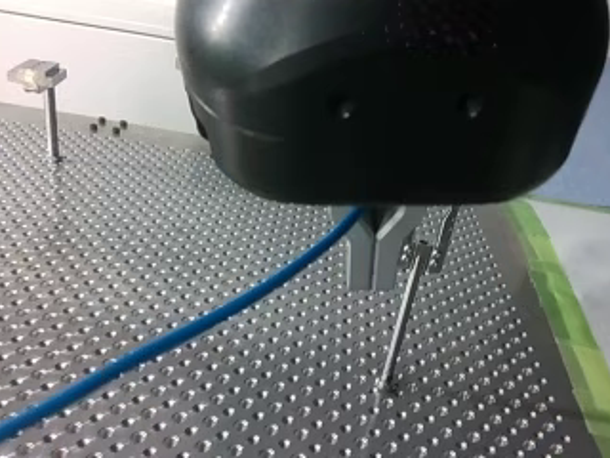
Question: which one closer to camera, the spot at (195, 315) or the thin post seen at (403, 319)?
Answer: the thin post seen at (403, 319)

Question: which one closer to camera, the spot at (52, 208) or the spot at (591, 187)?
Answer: the spot at (52, 208)

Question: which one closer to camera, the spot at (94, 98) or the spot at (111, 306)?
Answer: the spot at (111, 306)

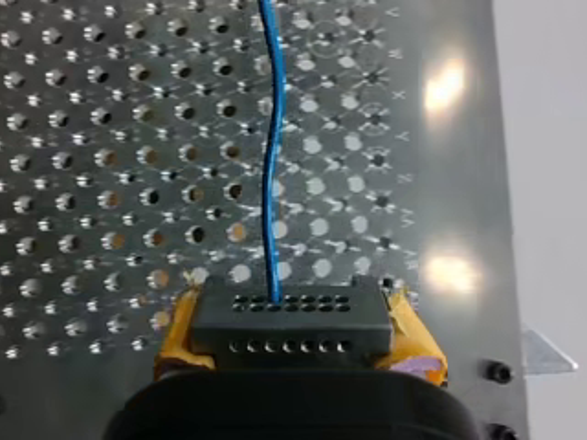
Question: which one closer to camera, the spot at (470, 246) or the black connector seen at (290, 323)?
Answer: the black connector seen at (290, 323)

